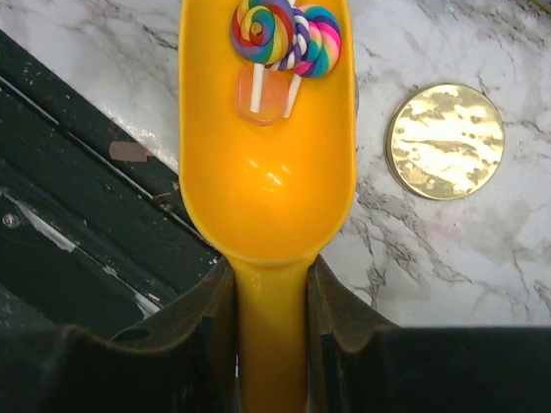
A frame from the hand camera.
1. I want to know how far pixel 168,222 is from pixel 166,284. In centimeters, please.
They're about 4.9 centimeters apart.
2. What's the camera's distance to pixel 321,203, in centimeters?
Looks like 13.3 centimeters.
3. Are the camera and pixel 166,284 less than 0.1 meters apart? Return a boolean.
False
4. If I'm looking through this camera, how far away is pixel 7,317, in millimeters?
Its depth is about 308 millimeters.
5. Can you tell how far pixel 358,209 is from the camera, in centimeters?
Around 29.0 centimeters.
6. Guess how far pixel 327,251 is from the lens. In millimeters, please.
The depth is 296 millimeters.
